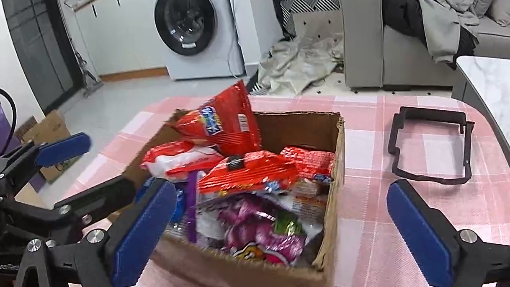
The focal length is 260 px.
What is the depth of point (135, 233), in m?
0.07
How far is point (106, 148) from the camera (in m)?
0.46
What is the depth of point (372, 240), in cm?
23.8
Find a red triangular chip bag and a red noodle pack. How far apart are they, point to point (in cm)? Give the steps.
Red triangular chip bag: at (225, 120), depth ~ 25.4 cm
Red noodle pack: at (249, 168), depth ~ 18.2 cm
Offset in the image plane ~ 4.5 cm
Depth offset = 25.4 - 18.2 = 7.2 cm
Distance = sqrt(offset in the image plane**2 + depth offset**2) = sqrt(4.5**2 + 7.2**2) = 8.5 cm
